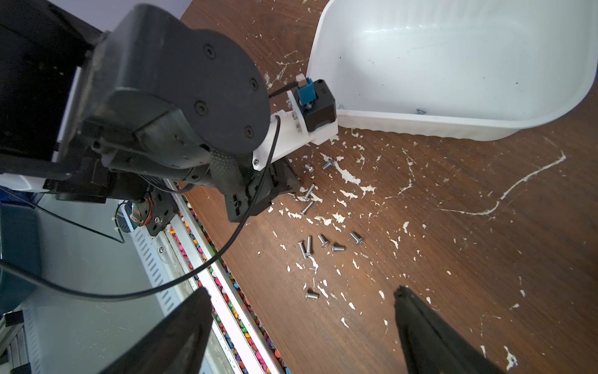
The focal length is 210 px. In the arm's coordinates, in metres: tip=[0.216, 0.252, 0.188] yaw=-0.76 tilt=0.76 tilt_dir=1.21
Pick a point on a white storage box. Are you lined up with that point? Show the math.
White storage box: pixel (493, 64)
Where the gripper would land, going straight down: (352, 258)
Offset right in the image ≈ 0.169 m
Offset up in the image ≈ 0.206 m
Image right, in the arm's axes = (cos(yaw), sin(yaw)) = (cos(-0.76), sin(-0.76)) = (0.725, -0.689)
Image up, in the arm's axes = (-sin(yaw), cos(yaw)) = (0.689, 0.725)
Move = offset right * image right + offset up * image up = 0.169 * (0.725, -0.689) + 0.206 * (0.689, 0.725) = (0.264, 0.033) m
Target = tip + move = (0.216, 0.252) + (0.264, 0.033) = (0.480, 0.285) m
Length of the move = sqrt(0.264^2 + 0.033^2) = 0.266 m
Lined up (within 0.02 m)? 0.266 >= 0.02, so no
